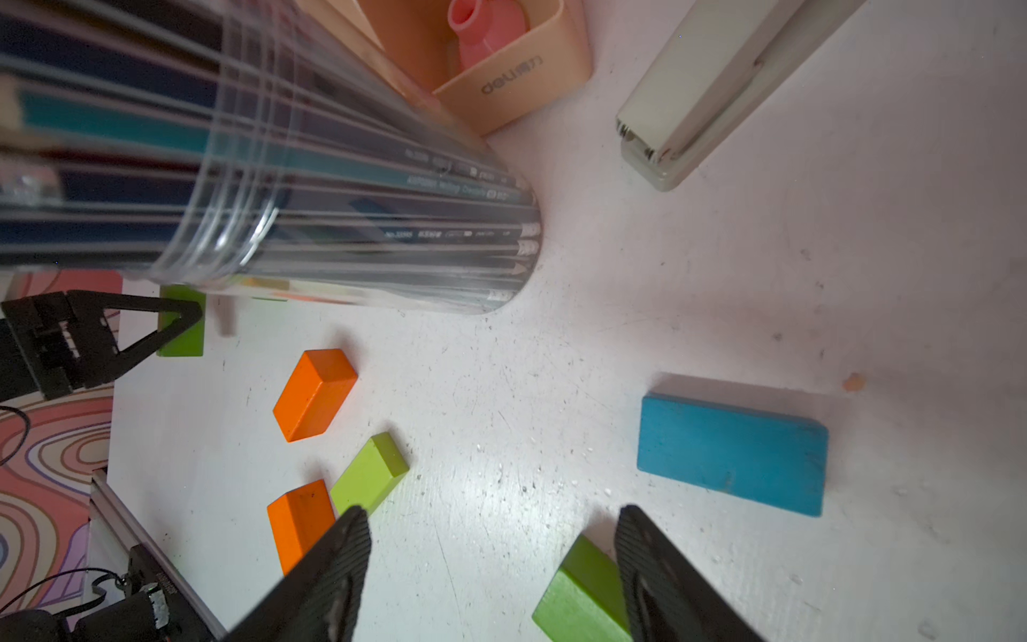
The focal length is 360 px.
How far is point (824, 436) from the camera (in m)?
0.125
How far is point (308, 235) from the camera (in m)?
0.099
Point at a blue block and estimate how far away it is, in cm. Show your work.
Location: (746, 453)
Edge pixels: (726, 492), (740, 408)
Size in the image = √((740 − 726)² + (492 − 408)²) = 85 px
True size ≈ 3.1 cm
Depth = focal length × true size / size in the image = 360 × 3.1 / 85 = 13.1 cm
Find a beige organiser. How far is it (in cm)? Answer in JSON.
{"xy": [539, 68], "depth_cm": 16.6}
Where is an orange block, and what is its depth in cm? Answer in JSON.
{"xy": [322, 380], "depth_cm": 24.3}
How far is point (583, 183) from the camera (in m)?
0.185
